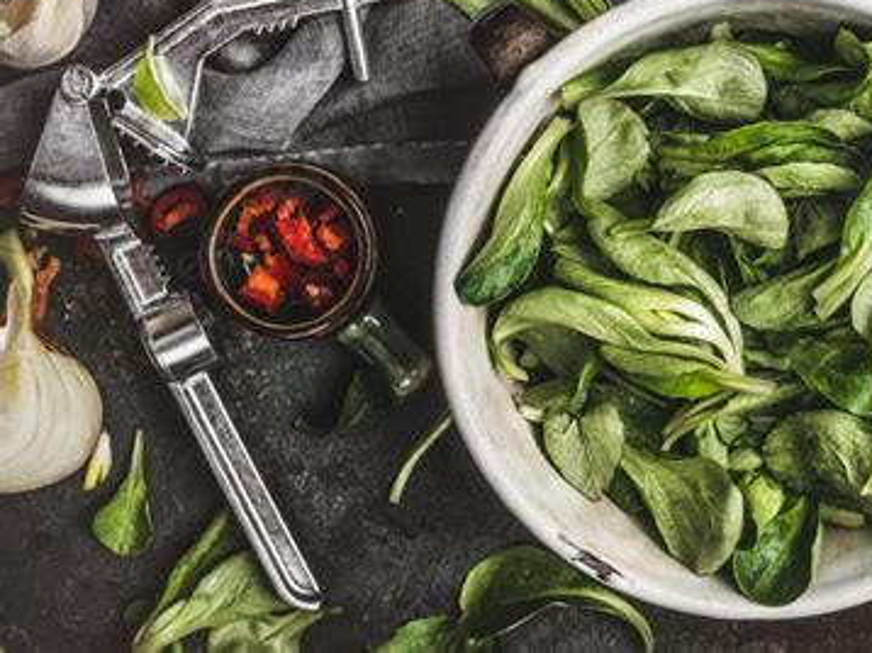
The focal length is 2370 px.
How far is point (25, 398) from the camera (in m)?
0.704
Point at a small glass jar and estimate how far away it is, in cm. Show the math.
Position in the image: (344, 310)
Opposite edges: (227, 193), (425, 381)
Span in the image = √((425 − 227)² + (381 − 193)²) = 273 px
Actual span ≈ 8.0 cm
Distance from the camera = focal length × actual span ÷ span in the image = 2370 × 8.0 ÷ 273 = 69.5 cm
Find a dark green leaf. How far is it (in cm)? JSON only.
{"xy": [848, 466], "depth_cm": 63.1}
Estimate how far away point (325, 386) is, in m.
0.715
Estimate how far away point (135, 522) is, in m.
0.716
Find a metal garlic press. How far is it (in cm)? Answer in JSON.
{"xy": [105, 196], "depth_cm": 68.5}
